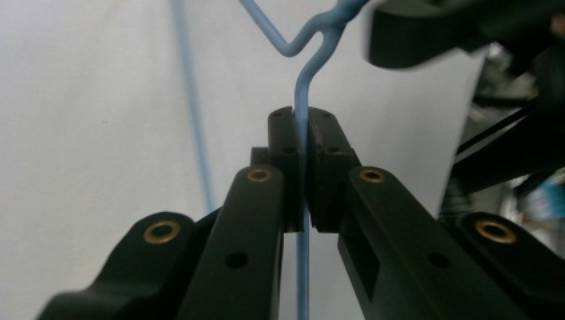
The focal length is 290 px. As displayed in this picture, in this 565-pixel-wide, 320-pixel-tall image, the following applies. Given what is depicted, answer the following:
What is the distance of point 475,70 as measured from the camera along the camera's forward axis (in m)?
0.324

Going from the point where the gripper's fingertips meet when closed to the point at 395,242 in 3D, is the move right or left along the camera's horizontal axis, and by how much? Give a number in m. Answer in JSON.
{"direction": "right", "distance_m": 0.017}

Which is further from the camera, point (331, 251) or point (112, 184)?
point (331, 251)

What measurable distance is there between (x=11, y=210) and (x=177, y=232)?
0.159 meters

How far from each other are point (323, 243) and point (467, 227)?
15.4 centimetres

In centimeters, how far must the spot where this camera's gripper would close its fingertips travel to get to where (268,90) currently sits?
13.5

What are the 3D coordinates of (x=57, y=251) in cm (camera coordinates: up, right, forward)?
(-5.0, -12.4, 15.8)

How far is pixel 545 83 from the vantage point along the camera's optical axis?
26.9cm

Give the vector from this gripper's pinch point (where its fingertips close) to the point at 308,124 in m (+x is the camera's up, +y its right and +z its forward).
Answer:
(0.009, 0.005, 0.000)

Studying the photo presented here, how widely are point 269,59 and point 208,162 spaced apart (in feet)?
0.337

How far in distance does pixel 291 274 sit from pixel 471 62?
0.309 metres

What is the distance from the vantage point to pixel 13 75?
0.177 meters

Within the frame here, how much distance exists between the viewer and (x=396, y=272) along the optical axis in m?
0.054

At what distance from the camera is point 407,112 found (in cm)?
27.3

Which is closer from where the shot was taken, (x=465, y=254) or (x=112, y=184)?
(x=465, y=254)

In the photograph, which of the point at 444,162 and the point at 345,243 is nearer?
the point at 345,243

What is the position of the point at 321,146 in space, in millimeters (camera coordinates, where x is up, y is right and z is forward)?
(4, 12, 89)

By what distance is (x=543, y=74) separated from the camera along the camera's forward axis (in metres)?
0.272

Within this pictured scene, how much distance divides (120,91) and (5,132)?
0.066 m

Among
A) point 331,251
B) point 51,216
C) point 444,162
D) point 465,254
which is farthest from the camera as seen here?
point 444,162

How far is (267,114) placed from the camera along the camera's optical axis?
8.86 inches

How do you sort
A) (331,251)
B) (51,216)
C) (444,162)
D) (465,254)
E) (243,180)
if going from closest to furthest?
(465,254)
(243,180)
(51,216)
(331,251)
(444,162)

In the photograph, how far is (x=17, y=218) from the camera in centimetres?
15.7

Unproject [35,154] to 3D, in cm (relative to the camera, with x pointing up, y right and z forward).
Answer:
(0.4, -14.5, 16.8)

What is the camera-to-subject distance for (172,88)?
8.13 inches

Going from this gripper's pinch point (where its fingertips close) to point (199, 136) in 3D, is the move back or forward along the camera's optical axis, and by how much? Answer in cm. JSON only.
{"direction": "forward", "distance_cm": 9.5}

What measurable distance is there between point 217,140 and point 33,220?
0.373ft
